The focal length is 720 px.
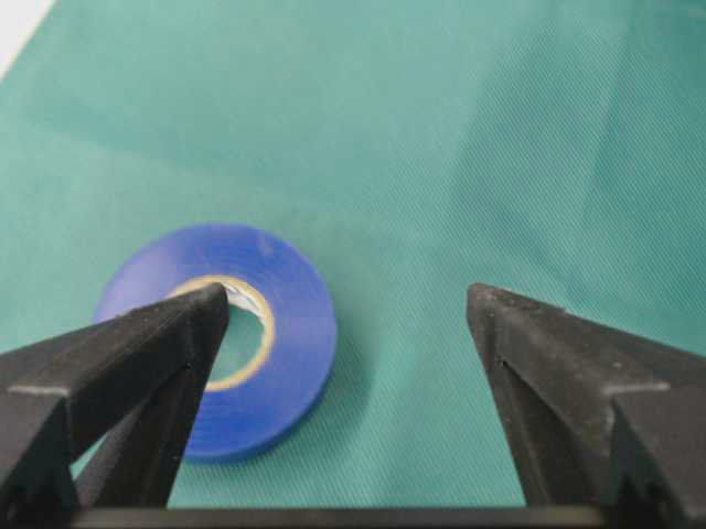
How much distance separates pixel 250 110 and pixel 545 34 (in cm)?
11.8

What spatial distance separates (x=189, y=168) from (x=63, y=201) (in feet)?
0.147

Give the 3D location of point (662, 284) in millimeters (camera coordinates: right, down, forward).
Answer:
(106, 3, 241)

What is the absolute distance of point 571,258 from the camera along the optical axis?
0.801 feet

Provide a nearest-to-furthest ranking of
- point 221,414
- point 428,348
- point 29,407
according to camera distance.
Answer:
point 29,407
point 221,414
point 428,348

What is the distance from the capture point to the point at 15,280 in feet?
0.780

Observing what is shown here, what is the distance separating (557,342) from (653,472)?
0.033m

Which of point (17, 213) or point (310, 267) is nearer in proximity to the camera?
point (310, 267)

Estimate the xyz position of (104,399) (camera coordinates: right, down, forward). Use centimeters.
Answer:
(-3.2, 1.6, 9.3)

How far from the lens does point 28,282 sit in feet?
0.780

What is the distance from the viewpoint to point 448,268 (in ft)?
0.797

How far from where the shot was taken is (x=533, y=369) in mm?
111

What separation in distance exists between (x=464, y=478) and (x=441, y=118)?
5.07 inches

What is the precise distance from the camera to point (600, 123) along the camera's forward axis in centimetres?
26.5

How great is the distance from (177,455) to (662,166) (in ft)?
0.671

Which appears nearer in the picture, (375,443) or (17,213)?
(375,443)

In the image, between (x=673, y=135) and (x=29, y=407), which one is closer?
(x=29, y=407)

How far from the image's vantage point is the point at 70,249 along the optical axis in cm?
24.2

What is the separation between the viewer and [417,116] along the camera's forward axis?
0.867 ft

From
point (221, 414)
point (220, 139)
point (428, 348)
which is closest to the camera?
point (221, 414)

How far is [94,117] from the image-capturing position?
26.3 cm

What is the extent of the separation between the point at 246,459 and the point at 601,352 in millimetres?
137

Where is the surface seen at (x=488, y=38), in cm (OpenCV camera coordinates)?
(5.4, -9.2, 27.7)
